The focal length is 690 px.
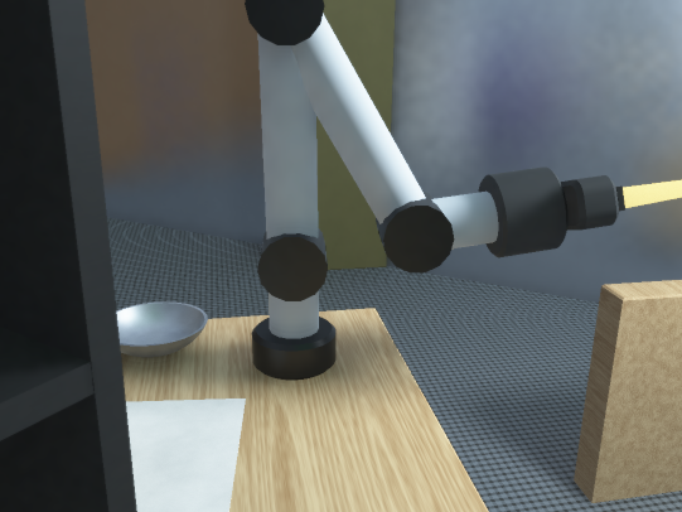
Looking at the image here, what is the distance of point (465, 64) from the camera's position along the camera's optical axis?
2433 mm

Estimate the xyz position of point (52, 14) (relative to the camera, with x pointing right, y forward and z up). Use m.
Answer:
(-0.077, 0.189, 0.065)

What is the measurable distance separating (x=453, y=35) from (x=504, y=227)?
2020mm

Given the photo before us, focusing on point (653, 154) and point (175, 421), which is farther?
point (653, 154)

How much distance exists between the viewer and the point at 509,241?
0.58 m

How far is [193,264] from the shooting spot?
9.236 feet

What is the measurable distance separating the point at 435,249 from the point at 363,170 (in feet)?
0.29

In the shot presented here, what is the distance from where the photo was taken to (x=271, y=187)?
58.4 cm

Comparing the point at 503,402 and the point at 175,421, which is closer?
the point at 175,421

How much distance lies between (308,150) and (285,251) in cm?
8.7

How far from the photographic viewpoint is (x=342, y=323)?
0.74 m

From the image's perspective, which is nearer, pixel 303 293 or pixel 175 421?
pixel 175 421

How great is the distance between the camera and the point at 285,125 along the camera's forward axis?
561 millimetres

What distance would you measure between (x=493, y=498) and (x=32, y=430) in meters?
1.35

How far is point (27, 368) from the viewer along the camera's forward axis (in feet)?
0.72

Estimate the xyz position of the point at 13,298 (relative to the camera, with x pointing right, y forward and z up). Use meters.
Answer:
(-0.109, 0.238, -0.014)

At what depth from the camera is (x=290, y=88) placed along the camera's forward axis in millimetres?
552
